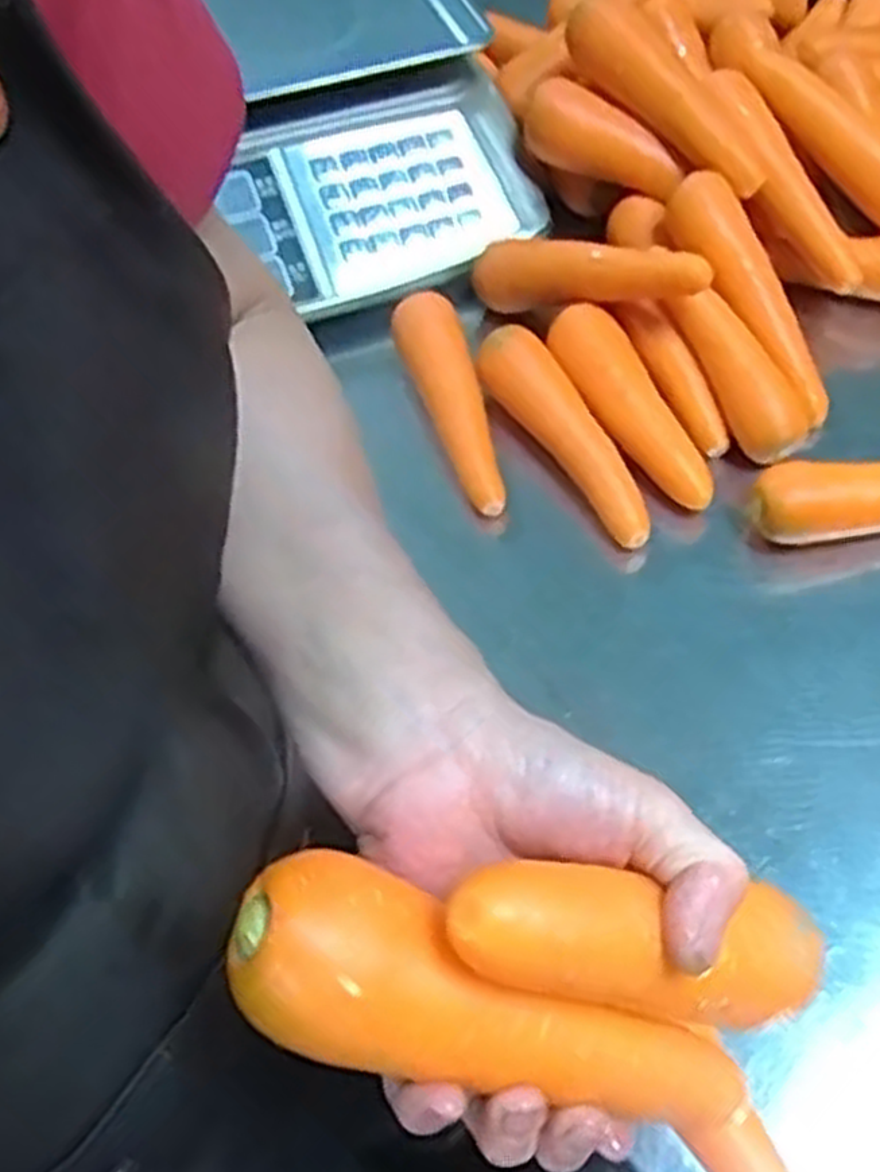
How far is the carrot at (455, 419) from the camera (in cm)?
66.1
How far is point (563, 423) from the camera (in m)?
0.629
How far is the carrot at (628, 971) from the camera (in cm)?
29.2
